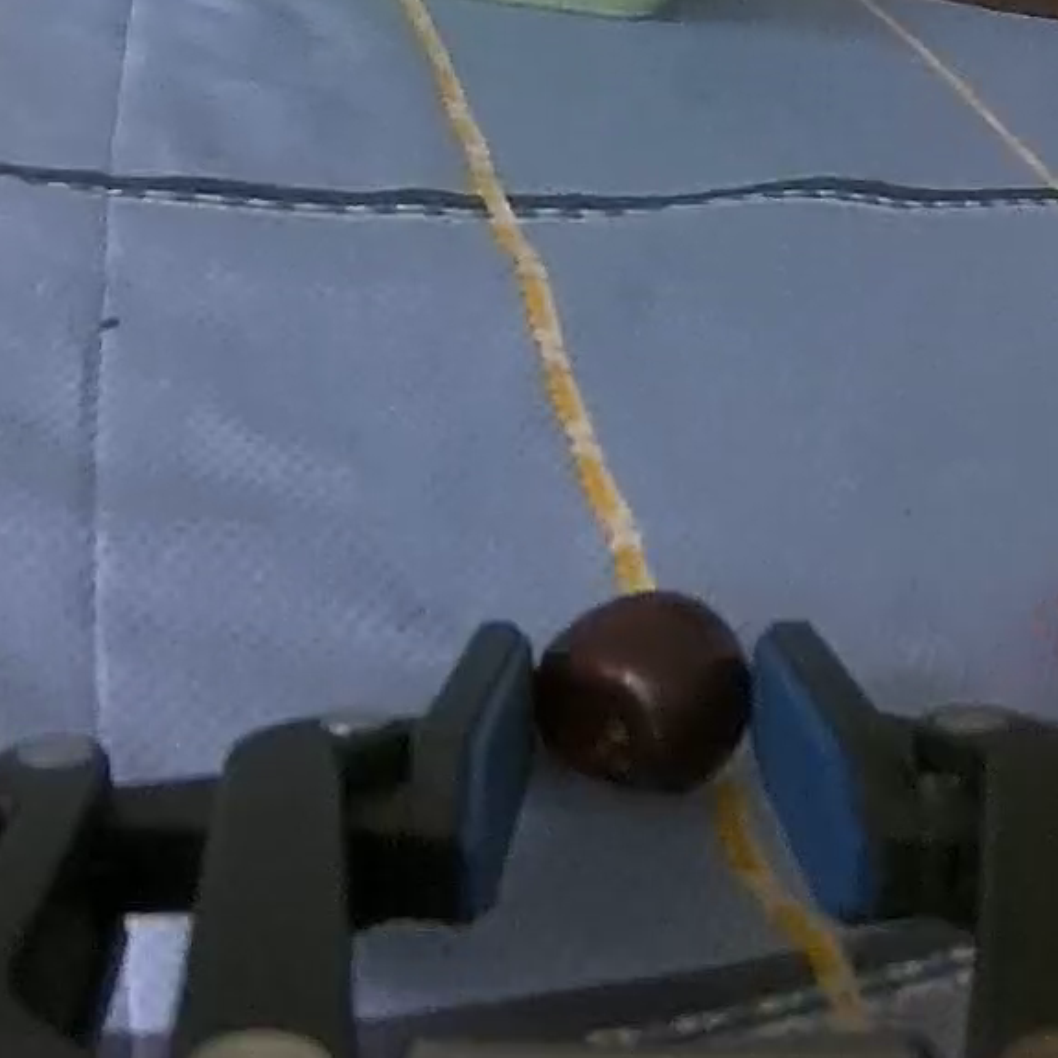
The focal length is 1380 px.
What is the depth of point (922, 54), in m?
0.402
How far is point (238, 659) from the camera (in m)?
0.163
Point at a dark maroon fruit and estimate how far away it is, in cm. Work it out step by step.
Position in the image: (644, 683)
Opposite edges: (643, 593), (643, 790)
Apparent size = 790 - 593 = 197 px
Actual size ≈ 2.3 cm
Depth = focal length · actual size / apparent size = 1380 · 2.3 / 197 = 16.1 cm
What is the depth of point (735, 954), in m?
0.147
